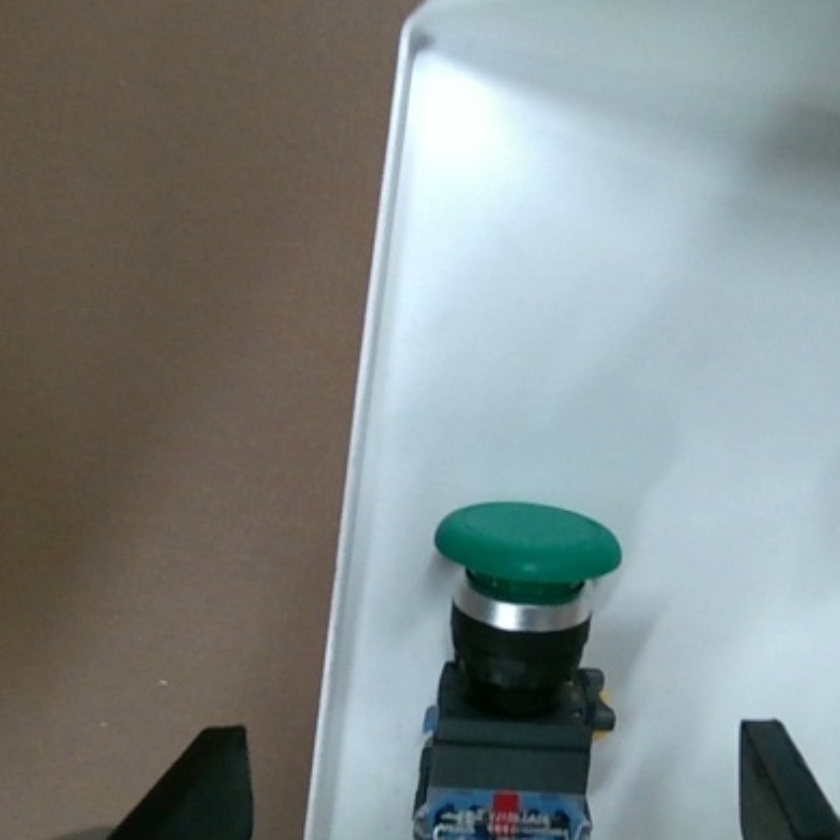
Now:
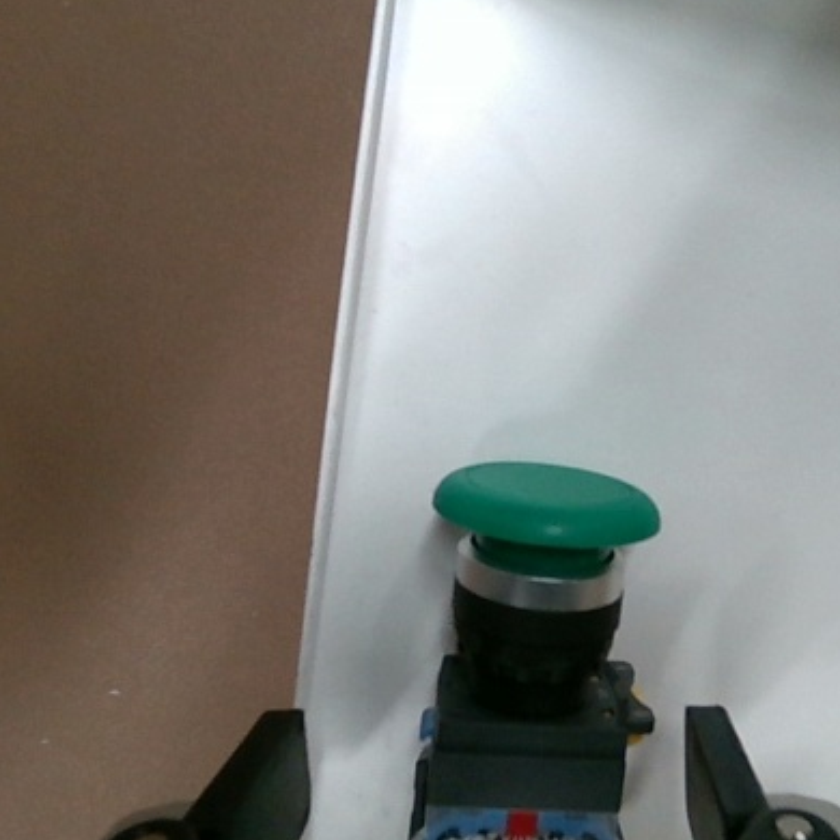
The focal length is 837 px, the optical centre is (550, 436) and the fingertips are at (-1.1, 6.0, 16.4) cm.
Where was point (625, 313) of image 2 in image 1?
[603, 368]
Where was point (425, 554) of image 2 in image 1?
[431, 575]
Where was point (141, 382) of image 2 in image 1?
[182, 412]
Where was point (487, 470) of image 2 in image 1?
[479, 511]
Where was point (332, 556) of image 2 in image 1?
[353, 577]
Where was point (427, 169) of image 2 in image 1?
[432, 256]
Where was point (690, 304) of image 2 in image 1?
[660, 361]
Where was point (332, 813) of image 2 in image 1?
[351, 791]
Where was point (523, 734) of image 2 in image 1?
[506, 730]
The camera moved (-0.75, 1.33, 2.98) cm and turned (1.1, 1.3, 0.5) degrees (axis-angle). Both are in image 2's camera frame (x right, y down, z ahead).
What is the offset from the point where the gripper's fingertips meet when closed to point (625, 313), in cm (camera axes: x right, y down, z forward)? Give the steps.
In image 1: (603, 368)
Lens distortion: small
Corrected for the turn = (603, 368) rotated by (-1.1, -1.3, -0.5) degrees = (583, 384)
Shift in y = 384 − 313 = 71 px
Pixels from centre = 384 − 436 = -52 px
Depth = (focal length × move down − pixels from centre × move ahead) / shift = (837 × 1.33 − (-52) × 2.98) / 71 = (1113.21 − (-154.96)) / 71 = 1268.17 / 71 = 17.9 cm
Right of the camera = (x − centre x) × depth / focal length = (625 − 550) × 17.9 / 837 = 1.6 cm
Down from the camera = (y − centre y) × depth / focal length = (313 − 436) × 17.9 / 837 = -2.6 cm
Offset = (right, down, depth) − fingertips = (1.6, -2.6, 17.9) − (-1.1, 6.0, 16.4) = (2.7, -8.6, 1.5) cm
Between the fingers? no
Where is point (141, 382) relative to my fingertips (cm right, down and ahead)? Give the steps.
In image 1: (182, 412)
Lens distortion: small
Corrected for the turn = (182, 412) rotated by (-1.1, -1.3, -0.5) degrees = (159, 431)
Shift in y = 431 − 382 = 49 px
Pixels from centre = 431 − 436 = -5 px
Depth = (focal length × move down − pixels from centre × move ahead) / shift = (837 × 1.33 − (-5) × 2.98) / 49 = (1113.21 − (-14.9)) / 49 = 1128.11 / 49 = 23.0 cm
Right of the camera = (x − centre x) × depth / focal length = (141 − 550) × 23.0 / 837 = -11.2 cm
Down from the camera = (y − centre y) × depth / focal length = (382 − 436) × 23.0 / 837 = -1.5 cm
Offset = (right, down, depth) − fingertips = (-11.2, -1.5, 23.0) − (-1.1, 6.0, 16.4) = (-10.1, -7.5, 6.6) cm
Between the fingers? no
